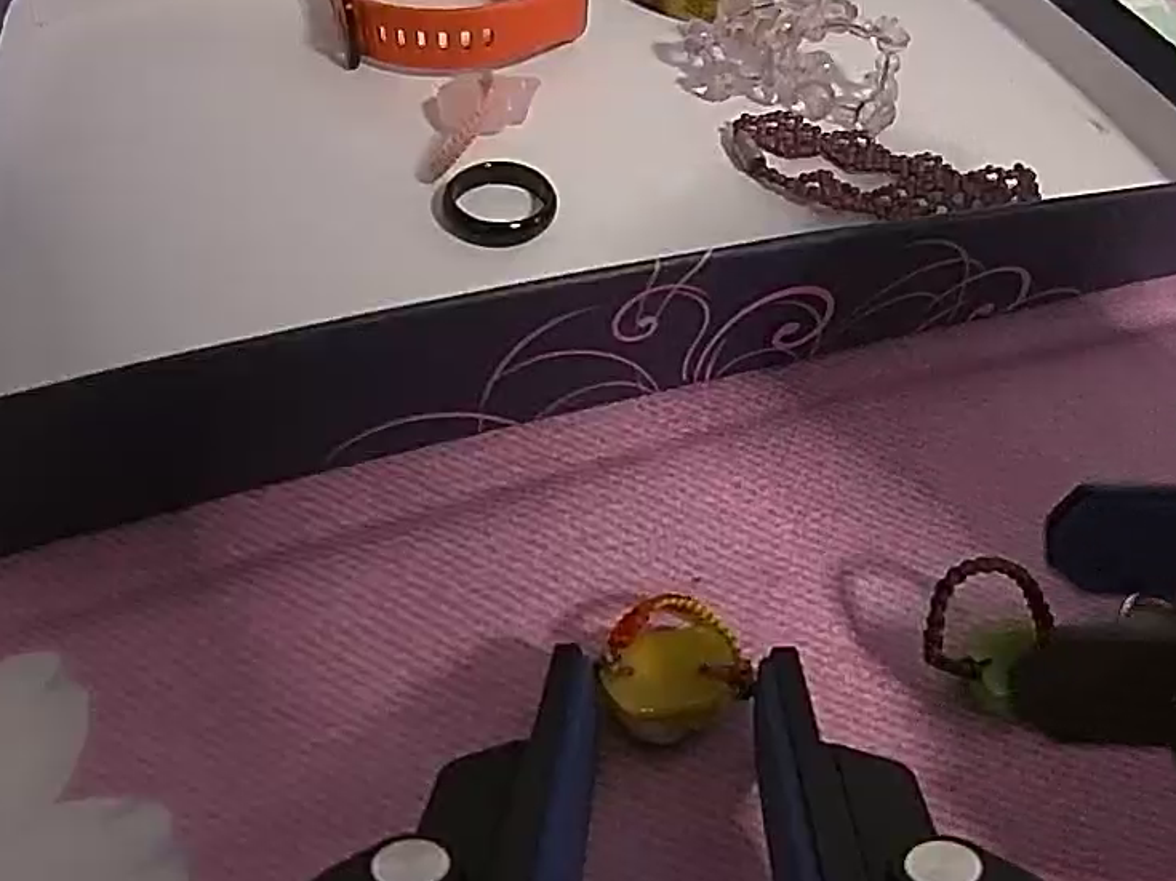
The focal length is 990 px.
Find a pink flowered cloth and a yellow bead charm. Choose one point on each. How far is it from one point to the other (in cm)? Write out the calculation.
Pink flowered cloth: at (372, 522), depth ≈ 14.1 cm
Yellow bead charm: at (660, 691), depth ≈ 12.3 cm
Gap across the image ≈ 4.7 cm
Depth gap = 14.1 − 12.3 = 1.8 cm
Distance = √(gap across the image² + depth gap²) = √(4.7² + 1.8²) = 5.0 cm
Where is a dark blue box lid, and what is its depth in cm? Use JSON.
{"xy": [597, 378], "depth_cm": 15.3}
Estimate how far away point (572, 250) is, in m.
0.184
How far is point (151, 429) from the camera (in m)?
0.121
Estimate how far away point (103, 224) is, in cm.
16.8
